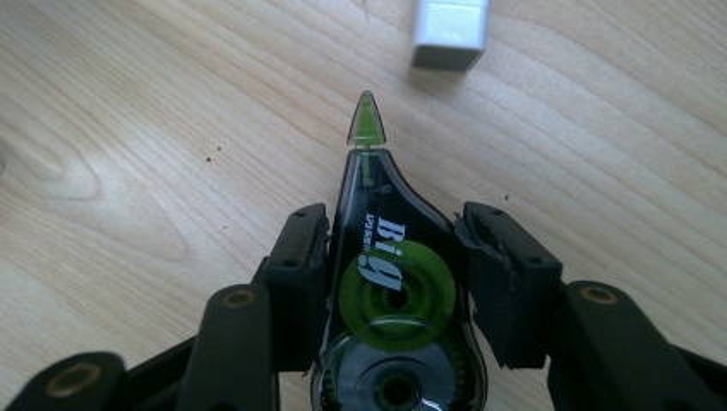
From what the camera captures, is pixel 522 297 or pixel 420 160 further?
pixel 420 160

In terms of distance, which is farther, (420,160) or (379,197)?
(420,160)

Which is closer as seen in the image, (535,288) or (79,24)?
(535,288)

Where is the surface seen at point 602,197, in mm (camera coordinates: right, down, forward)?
(79, -2, 121)

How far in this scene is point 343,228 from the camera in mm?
86

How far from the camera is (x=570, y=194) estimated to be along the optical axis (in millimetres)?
122

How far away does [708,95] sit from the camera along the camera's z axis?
0.121 meters

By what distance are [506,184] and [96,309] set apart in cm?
14.3

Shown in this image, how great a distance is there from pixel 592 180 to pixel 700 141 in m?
0.037

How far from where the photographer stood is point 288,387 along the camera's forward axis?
0.107 m

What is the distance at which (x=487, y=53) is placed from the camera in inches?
4.80

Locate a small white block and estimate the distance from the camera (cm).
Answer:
(450, 29), 10.2 cm

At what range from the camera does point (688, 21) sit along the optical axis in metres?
0.121

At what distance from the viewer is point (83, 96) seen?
0.408ft

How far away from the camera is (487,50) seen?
12.2 centimetres

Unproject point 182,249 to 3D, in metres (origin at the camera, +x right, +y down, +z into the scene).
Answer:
(-0.060, 0.015, 0.124)

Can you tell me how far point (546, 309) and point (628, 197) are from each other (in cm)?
7.7

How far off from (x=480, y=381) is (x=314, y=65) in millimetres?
104
